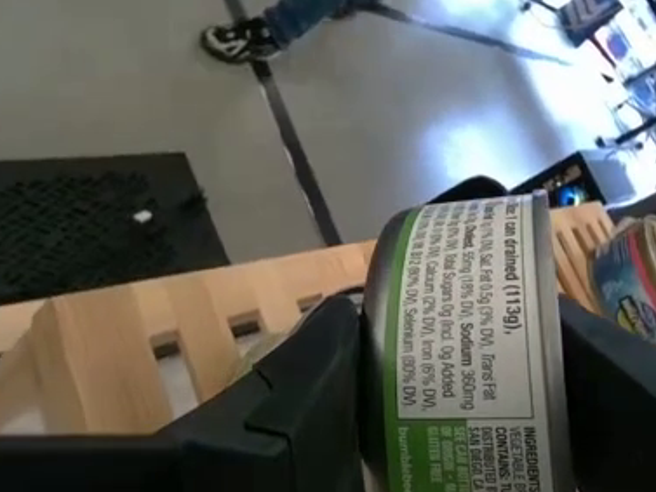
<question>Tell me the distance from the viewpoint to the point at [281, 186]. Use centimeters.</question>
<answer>163.8 cm.</answer>
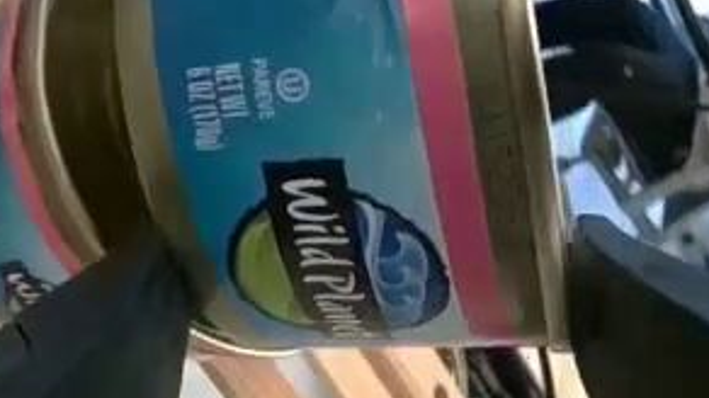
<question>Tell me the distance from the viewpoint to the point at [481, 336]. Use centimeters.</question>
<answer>10.3 cm.</answer>
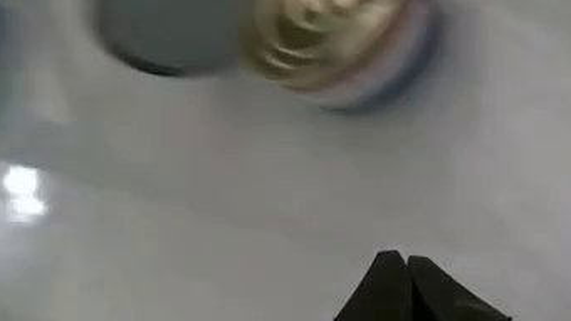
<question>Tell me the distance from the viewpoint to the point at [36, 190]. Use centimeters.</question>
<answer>42.0 cm.</answer>
